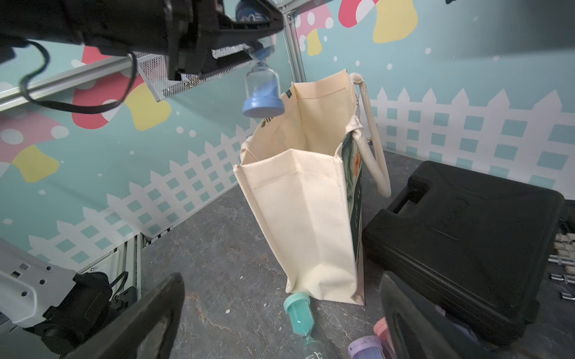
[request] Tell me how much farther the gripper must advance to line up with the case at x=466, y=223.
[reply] Looks like 157 mm.
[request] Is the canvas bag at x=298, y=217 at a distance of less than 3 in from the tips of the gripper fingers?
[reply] No
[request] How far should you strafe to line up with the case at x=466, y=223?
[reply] Something like 249 mm right.
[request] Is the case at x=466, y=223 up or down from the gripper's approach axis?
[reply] Go down.
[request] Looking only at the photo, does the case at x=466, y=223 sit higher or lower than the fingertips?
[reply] In the photo, the case at x=466, y=223 appears higher than the fingertips.
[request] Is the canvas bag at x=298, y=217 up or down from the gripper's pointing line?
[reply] It's down.
